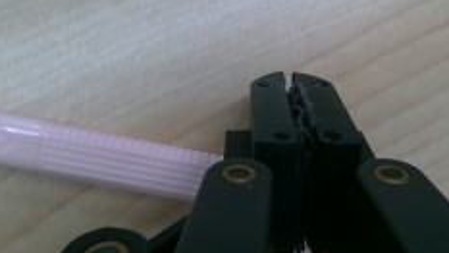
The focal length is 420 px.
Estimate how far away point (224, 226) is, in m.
0.06
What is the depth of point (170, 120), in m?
0.11
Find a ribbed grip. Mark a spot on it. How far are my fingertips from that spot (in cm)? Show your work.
Where the fingertips would meet: at (284, 110), depth ≈ 11.2 cm
Ribbed grip: at (78, 155), depth ≈ 10.3 cm
Forward = object depth − fingertip depth = 10.3 − 11.2 = -0.9 cm
Right of the fingertips ≈ -5.2 cm
Down from the fingertips ≈ 1.1 cm
Total distance = √(forward² + right² + down²) = √((-0.9)² + (-5.2)² + 1.1²) = 5.4 cm
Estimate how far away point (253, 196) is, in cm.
6.7
